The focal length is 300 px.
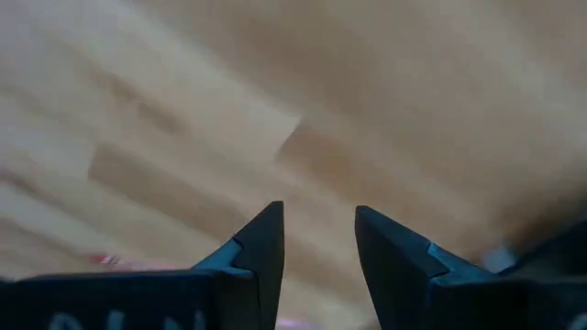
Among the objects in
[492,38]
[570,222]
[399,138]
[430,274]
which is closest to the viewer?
[430,274]

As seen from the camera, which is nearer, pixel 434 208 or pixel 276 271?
pixel 276 271

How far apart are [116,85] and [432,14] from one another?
17.7 cm

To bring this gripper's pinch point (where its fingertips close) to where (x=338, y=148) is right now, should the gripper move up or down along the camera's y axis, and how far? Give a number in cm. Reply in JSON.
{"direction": "up", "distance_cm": 2.9}

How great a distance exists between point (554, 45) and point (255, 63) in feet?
0.497

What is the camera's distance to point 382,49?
0.153 m

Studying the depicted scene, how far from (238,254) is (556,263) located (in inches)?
9.45

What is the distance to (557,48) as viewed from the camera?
148mm

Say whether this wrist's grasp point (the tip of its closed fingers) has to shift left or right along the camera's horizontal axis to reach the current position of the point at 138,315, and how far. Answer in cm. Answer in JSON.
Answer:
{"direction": "left", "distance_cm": 3.0}

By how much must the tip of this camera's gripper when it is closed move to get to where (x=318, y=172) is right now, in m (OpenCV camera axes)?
(0.003, -0.014, 0.090)

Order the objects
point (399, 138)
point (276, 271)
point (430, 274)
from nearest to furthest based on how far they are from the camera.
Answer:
1. point (430, 274)
2. point (276, 271)
3. point (399, 138)

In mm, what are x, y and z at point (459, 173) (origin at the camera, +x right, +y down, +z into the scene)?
(104, 5, 192)

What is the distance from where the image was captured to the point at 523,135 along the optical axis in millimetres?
174

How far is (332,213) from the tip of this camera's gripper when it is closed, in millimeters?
111

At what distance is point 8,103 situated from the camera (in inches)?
7.27

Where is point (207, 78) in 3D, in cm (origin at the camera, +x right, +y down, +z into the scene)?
(-5.2, -4.9, 16.8)

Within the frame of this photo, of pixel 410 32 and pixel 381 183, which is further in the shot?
pixel 381 183

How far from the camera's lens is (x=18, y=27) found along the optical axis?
0.159 metres

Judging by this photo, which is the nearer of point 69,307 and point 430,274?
point 69,307

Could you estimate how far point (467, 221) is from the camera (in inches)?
8.42

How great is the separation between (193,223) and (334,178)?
11.8 centimetres

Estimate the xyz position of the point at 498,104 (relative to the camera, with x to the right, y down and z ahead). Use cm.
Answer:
(11.2, -3.4, 16.5)

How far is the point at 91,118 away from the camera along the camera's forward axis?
0.614 feet

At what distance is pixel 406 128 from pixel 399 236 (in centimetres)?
11.3

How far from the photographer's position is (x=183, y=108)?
17.9cm

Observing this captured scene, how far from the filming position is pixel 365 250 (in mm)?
94

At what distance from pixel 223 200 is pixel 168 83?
8.9 centimetres
